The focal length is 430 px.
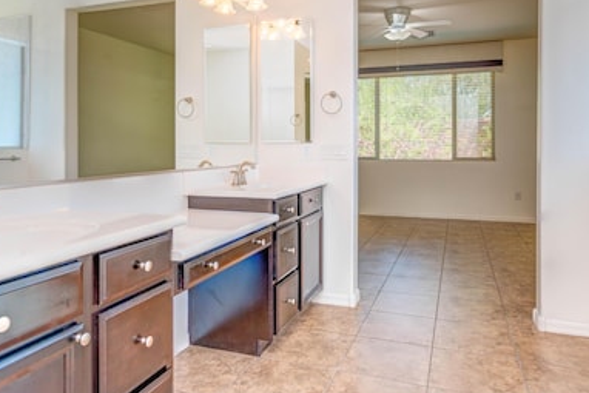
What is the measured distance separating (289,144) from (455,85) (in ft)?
13.4

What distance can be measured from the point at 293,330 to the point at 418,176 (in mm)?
4424

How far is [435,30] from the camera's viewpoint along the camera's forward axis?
17.2 feet

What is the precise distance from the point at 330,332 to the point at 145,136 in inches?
60.7

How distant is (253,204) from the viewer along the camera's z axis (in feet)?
7.63

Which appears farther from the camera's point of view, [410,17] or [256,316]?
[410,17]

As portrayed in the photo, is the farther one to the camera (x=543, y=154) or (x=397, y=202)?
(x=397, y=202)

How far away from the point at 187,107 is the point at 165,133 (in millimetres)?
245

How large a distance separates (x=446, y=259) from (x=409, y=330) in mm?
1740

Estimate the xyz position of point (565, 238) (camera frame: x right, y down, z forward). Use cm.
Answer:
(160, 23, 257)

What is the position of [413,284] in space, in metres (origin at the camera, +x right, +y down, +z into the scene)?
(0.94, 0.67, 3.48)

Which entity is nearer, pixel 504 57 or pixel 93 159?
pixel 93 159

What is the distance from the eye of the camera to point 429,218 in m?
6.48

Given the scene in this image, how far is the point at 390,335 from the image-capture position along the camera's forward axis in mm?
2594

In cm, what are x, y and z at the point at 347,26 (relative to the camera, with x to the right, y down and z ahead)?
(36, -116, 281)

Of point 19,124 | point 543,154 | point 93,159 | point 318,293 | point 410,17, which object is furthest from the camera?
point 410,17

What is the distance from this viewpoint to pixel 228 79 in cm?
278

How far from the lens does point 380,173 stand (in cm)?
671

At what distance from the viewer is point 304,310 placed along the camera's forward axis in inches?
116

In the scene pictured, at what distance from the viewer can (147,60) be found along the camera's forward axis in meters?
2.06

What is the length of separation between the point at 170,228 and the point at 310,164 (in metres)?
1.74

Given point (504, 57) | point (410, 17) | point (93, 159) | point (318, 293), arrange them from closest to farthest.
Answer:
point (93, 159) → point (318, 293) → point (410, 17) → point (504, 57)

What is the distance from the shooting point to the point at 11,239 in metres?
1.19
